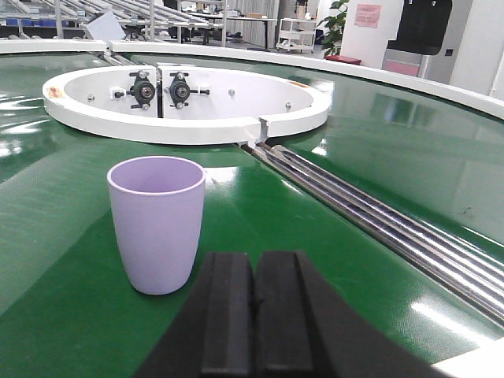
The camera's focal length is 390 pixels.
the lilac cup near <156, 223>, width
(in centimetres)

6.8 cm

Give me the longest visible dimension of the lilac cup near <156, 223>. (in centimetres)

11.9 cm

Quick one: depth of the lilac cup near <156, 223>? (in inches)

11.6 in

